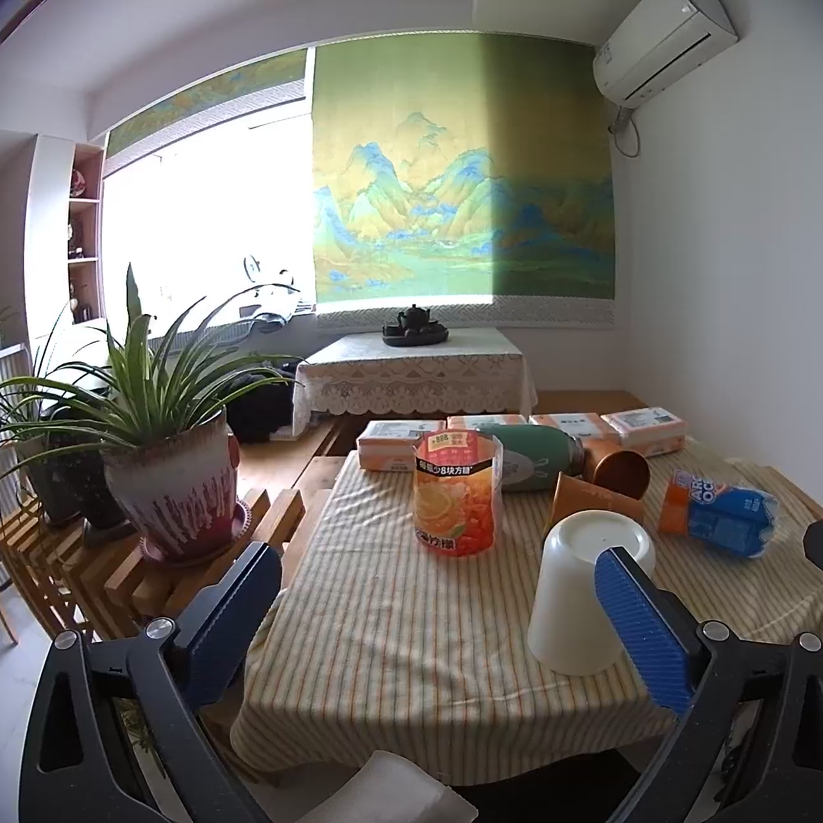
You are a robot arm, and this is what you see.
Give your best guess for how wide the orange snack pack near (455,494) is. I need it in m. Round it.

0.07m

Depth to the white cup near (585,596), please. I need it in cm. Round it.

19cm

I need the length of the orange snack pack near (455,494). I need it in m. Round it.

0.12m

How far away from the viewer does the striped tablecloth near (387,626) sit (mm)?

267mm

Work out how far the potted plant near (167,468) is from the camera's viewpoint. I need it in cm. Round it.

29cm

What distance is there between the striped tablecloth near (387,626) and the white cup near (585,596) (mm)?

153mm

